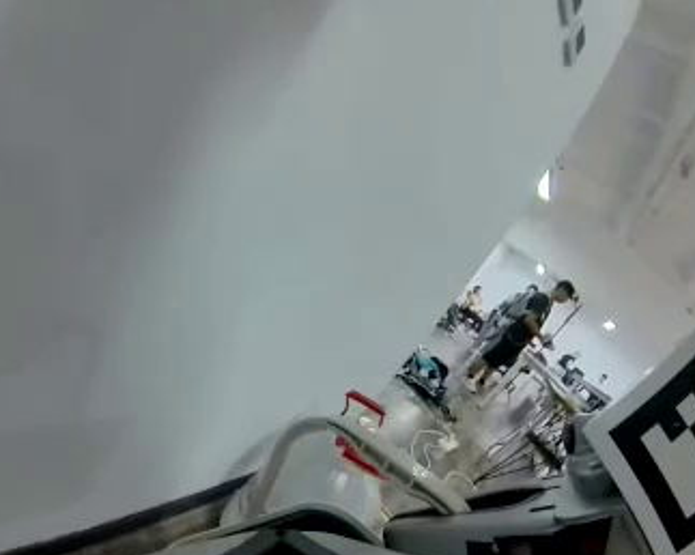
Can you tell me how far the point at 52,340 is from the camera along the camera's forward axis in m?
0.234

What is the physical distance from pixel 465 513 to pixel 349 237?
0.413m

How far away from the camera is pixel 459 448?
211.8 centimetres

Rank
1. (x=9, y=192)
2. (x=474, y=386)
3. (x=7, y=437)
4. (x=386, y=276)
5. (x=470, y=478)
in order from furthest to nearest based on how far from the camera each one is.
(x=474, y=386) → (x=470, y=478) → (x=386, y=276) → (x=7, y=437) → (x=9, y=192)

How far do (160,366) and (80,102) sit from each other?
0.311 meters

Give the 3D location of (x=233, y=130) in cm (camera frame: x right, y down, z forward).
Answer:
(-9.7, -13.9, 28.7)

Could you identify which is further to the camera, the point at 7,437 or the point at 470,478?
the point at 470,478

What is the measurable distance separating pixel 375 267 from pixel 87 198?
0.471 metres

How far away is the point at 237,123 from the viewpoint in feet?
0.941

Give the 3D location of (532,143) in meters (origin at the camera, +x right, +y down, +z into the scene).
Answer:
(0.460, -0.347, 0.806)

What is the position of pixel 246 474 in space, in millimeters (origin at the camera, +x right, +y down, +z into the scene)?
(-276, 557, 776)

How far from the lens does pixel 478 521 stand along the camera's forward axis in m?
0.119

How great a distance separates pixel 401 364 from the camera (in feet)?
3.669

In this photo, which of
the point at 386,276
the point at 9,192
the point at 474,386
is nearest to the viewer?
the point at 9,192

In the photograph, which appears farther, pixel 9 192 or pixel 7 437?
pixel 7 437

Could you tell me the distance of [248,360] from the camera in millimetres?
494

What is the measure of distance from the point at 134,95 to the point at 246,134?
0.108 meters

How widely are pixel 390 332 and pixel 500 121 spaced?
0.531m

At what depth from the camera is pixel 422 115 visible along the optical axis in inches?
18.29

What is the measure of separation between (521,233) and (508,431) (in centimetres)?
298.4

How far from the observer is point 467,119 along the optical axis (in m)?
0.548

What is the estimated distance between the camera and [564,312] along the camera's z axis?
4.460 m

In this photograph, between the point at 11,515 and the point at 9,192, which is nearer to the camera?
the point at 9,192
